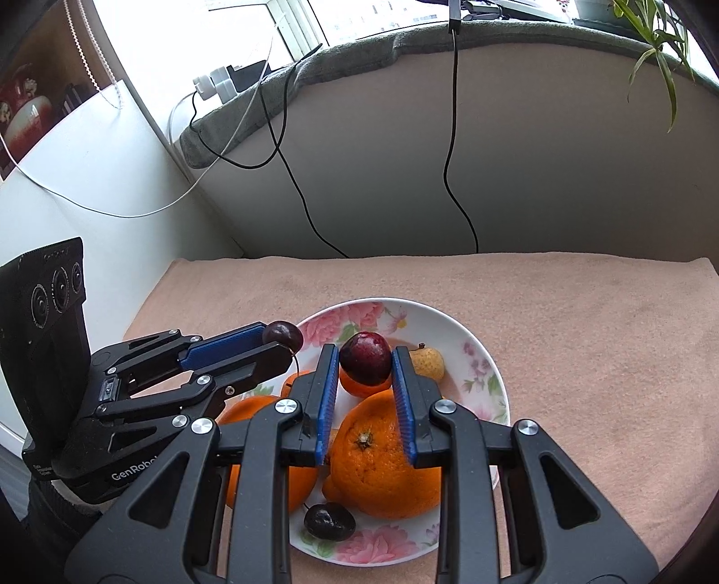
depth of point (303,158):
349 mm.
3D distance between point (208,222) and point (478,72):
564 mm.
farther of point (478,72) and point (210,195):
Point (210,195).
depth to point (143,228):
386 mm.
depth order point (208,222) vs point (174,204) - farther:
Point (208,222).
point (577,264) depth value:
183 mm.
